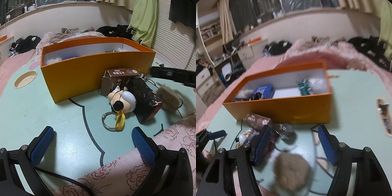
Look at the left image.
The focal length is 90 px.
Operator: Work out how far the pale green table at x=40, y=117 is from the camera's viewpoint.
Robot: approx. 0.126 m
Operator: What's the camera depth reading for the round cup hollow at x=25, y=79?
Robot: approx. 0.202 m
Operator: Camera distance of the dark pouch at x=145, y=99?
Robot: approx. 0.113 m
Operator: Which has the larger depth value, the white pig keychain at x=123, y=101 or the brown carton at x=117, y=81?
Robot: the brown carton
Operator: Who is nearer to the camera, the spot at x=103, y=158 or the open orange box at x=87, y=75?
Robot: the spot at x=103, y=158
Operator: Estimate how far from the lens the spot at x=41, y=115 is.
Robot: approx. 0.129 m
Operator: Which is farther out, the spot at x=122, y=72 or the spot at x=86, y=149?
Robot: the spot at x=122, y=72
Operator: am i right that the spot at x=155, y=154 is further from camera than the spot at x=157, y=135
Robot: nope
